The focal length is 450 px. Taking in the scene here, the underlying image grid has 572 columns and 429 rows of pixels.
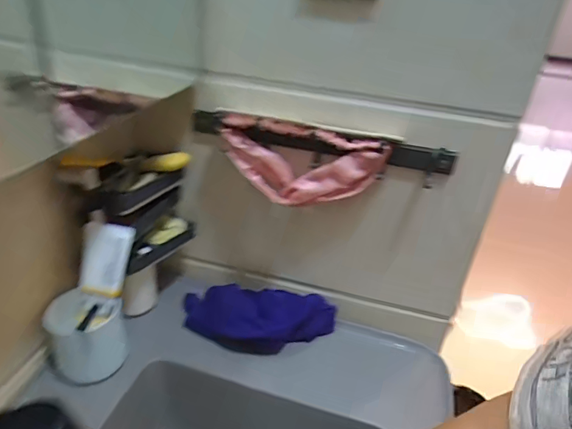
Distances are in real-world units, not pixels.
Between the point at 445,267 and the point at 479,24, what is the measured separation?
0.32 m

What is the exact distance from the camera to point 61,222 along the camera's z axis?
54.3 centimetres

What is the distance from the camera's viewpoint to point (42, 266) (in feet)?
1.79

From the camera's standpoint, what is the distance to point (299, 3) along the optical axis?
1.719 feet

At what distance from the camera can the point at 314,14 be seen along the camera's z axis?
531 mm

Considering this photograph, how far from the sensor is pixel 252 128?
0.57m

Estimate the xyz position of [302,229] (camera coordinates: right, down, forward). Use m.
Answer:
(0.023, 0.022, 0.654)

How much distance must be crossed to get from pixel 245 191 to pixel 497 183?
13.04 inches

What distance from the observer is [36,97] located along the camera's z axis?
605 mm

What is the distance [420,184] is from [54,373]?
0.51 m

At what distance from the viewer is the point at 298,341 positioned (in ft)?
2.12

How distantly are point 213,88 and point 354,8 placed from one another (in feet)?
0.65

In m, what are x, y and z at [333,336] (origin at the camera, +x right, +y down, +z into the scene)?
(0.070, 0.181, 0.667)

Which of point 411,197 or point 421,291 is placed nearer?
point 411,197

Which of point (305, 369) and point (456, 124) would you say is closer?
point (456, 124)

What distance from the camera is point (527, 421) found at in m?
0.28

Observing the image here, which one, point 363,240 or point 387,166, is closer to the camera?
point 387,166

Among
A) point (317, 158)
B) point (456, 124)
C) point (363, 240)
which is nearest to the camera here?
point (456, 124)

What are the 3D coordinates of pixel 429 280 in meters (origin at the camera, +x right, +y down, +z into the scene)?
(0.204, 0.094, 0.640)

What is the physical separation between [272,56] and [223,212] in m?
0.24

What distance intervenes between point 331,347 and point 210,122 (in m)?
0.36

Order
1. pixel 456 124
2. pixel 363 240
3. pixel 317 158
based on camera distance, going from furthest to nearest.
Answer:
pixel 363 240 → pixel 317 158 → pixel 456 124

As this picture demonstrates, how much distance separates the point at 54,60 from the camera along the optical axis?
24.55 inches
